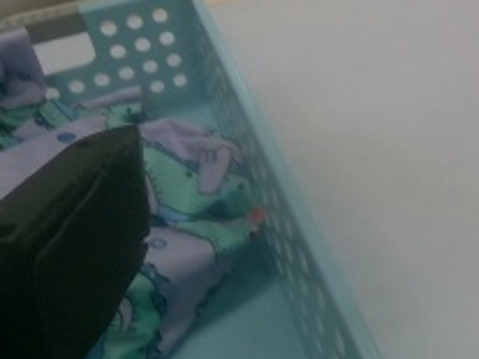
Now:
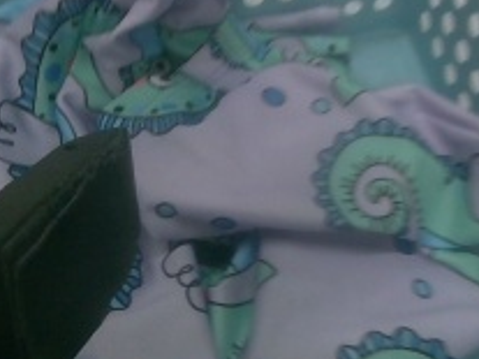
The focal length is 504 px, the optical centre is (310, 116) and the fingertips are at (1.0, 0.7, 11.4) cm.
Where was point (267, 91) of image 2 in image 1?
[63, 134]
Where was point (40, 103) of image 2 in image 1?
out of view
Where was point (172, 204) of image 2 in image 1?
out of view
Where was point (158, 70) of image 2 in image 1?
out of view
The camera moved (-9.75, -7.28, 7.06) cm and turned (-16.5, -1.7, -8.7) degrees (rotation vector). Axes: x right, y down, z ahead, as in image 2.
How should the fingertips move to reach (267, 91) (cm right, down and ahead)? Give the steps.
In image 1: (63, 134)
Lens distortion: small
Corrected for the turn = (63, 134) rotated by (16.5, 1.7, 8.7) degrees = (83, -51)
Parallax in x = 83 - 267 = -184 px
Pixels from centre = 83 - 310 = -227 px
Depth = (focal length · move right - pixels from centre · move ahead) / parallax = (504 · (-9.75) - (-227) · 7.06) / (-184) = (-4914 - (-1602.62)) / (-184) = -3311.38 / (-184) = 18.0 cm
Right of the camera = (x - centre x) · depth / focal length = (267 - 310) · 18.0 / 504 = -1.5 cm
Down from the camera = (y - centre y) · depth / focal length = (91 - 116) · 18.0 / 504 = -0.9 cm
From the fingertips = (right, down, depth) - fingertips = (-1.5, -0.9, 18.0) - (1.0, 0.7, 11.4) = (-2.5, -1.6, 6.6) cm
Would closing now pinch that exact spot? no
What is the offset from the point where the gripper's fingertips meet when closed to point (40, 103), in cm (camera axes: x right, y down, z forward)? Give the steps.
In image 1: out of view, so can't triangulate
Depth ≈ 16.6 cm
Right of the camera = (x - centre x) · depth / focal length = (40 - 310) · 16.6 / 504 = -8.9 cm
Down from the camera = (y - centre y) · depth / focal length = (103 - 116) · 16.6 / 504 = -0.4 cm
From the fingertips = (right, down, depth) - fingertips = (-8.9, -0.4, 16.6) - (1.0, 0.7, 11.4) = (-9.9, -1.1, 5.2) cm
Would closing now pinch that exact spot? no
